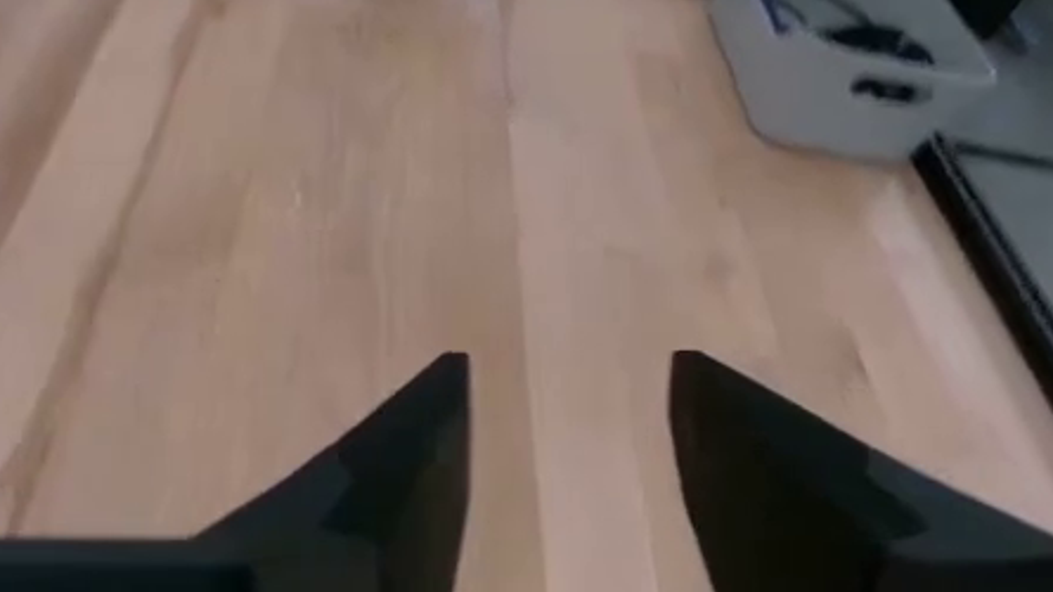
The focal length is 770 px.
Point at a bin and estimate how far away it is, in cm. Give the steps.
Location: (810, 86)
Endpoints: (711, 12), (992, 65)
Apparent size = sqrt((992 - 711)**2 + (65 - 12)**2) = 286 px
Physical size ~ 19.1 cm
Depth = focal length * physical size / apparent size = 770 * 19.1 / 286 = 51.4 cm
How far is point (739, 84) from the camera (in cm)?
53.8
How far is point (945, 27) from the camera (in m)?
0.52
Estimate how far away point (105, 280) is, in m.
0.33
